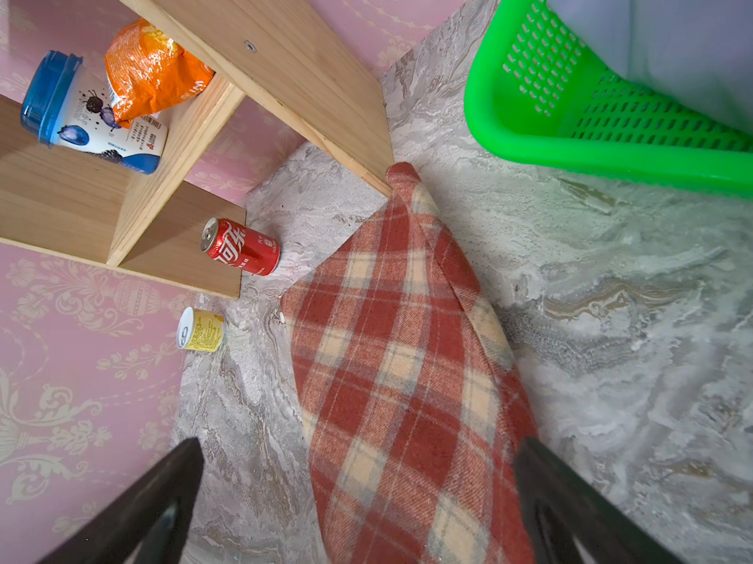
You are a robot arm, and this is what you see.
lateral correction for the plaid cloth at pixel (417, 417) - Right.
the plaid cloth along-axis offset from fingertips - 14cm.
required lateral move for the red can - Left.
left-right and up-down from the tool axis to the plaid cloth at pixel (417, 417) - Right 6cm; down 15cm.
